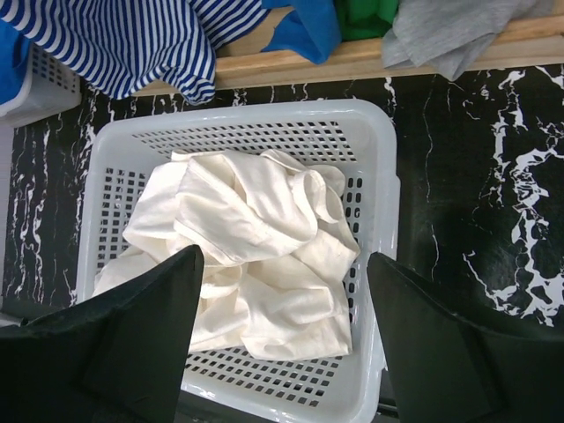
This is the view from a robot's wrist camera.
Input: Do you need to move left to be aligned with the white basket near x=347, y=134? (Y/N)
Output: N
Input: What's the approach-axis offset to the white basket near x=347, y=134 from the fingertips?
Output: 6.6 in
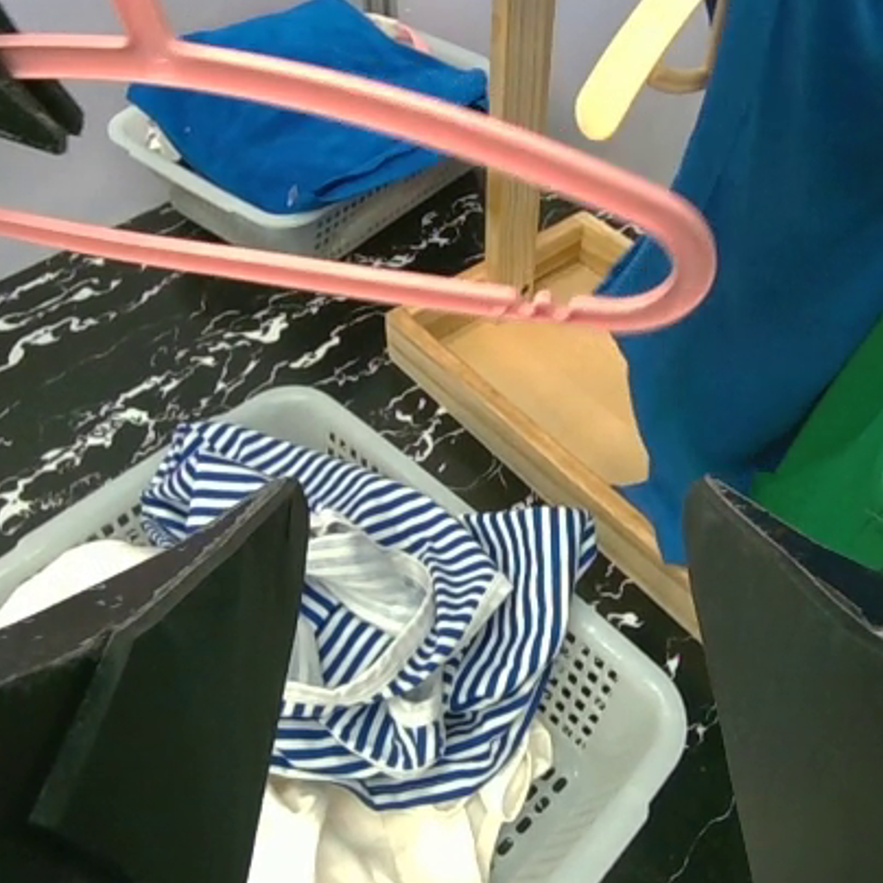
Input: Do you need to move left to be aligned with the white basket near x=613, y=709? (Y/N)
Output: N
Input: What's the approach-axis offset to the white basket near x=613, y=709 from the fingertips?
Output: 3.4 in
